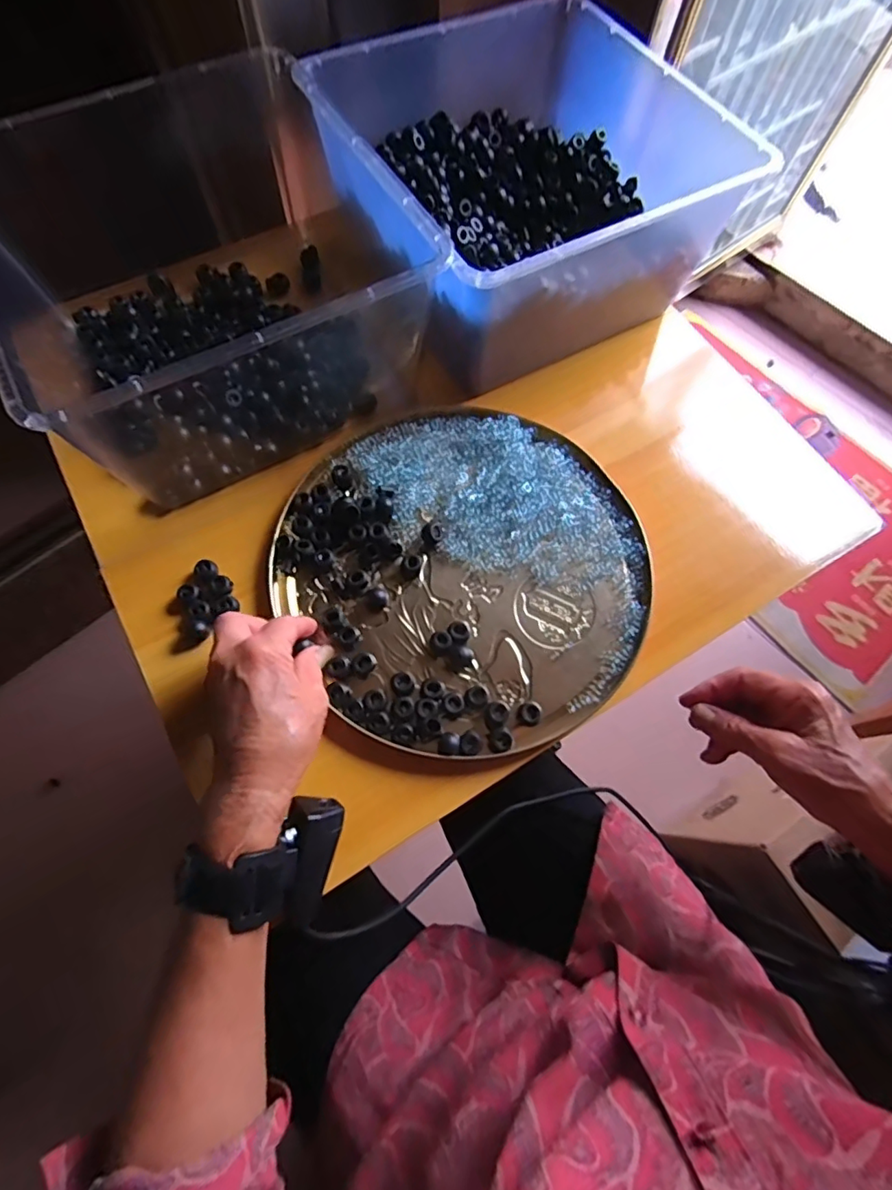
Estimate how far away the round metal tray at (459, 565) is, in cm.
43.4
